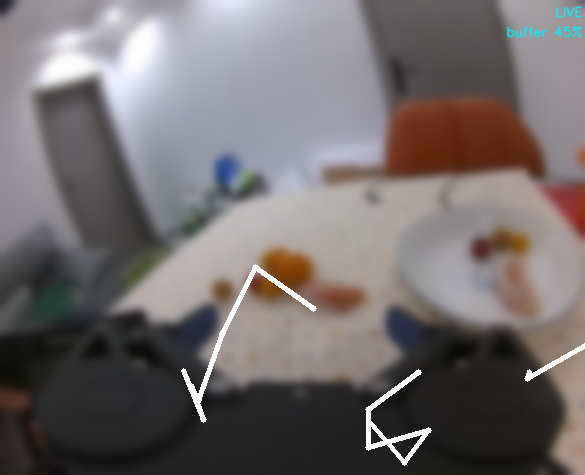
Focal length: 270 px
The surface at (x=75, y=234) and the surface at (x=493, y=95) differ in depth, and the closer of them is the surface at (x=493, y=95).
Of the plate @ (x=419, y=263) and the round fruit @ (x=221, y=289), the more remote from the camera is the round fruit.
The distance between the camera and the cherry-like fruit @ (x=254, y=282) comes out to 32.5 cm.
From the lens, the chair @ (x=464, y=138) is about 60.9 cm away.
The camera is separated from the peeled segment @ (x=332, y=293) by 26.7 cm.
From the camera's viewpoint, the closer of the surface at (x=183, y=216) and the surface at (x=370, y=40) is the surface at (x=370, y=40).
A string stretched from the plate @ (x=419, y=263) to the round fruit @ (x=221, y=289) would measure 23.5 cm.
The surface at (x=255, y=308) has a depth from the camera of 30.6 cm.
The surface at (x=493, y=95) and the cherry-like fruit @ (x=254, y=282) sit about 176.3 cm from each other.
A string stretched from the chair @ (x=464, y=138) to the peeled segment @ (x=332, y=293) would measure 63.1 cm.
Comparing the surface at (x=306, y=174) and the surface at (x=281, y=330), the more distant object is the surface at (x=306, y=174).
